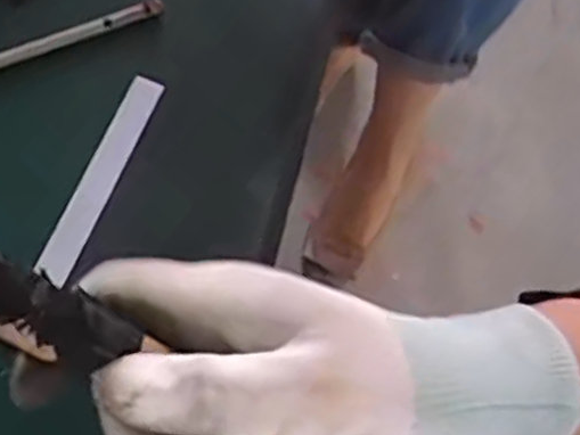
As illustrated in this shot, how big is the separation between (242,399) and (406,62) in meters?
0.750

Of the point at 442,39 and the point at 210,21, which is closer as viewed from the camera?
the point at 210,21

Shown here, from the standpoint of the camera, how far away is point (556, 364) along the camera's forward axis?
0.290 meters

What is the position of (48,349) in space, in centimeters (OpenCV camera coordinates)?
(-7.2, 3.9, 23.9)

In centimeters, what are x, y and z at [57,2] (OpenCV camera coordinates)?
(-11.0, -10.3, 38.3)

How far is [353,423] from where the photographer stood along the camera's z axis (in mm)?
241

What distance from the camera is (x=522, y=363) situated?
0.942 ft

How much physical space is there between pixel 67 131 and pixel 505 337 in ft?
0.670

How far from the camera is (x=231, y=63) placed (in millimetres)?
383

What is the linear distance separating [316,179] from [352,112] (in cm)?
24.7

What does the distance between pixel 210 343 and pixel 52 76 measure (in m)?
0.177

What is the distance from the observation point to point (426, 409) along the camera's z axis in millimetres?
255

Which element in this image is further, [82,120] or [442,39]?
[442,39]

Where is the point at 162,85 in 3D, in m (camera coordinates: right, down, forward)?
(-0.059, -0.061, 0.381)

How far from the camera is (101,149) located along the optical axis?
0.371 m

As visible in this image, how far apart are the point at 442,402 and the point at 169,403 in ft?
0.272

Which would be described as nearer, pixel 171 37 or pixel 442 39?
pixel 171 37

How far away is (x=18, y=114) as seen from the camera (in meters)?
0.363

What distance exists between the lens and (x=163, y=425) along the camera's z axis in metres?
0.236

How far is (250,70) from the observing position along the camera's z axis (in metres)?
0.382

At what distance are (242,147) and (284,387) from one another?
16.9cm
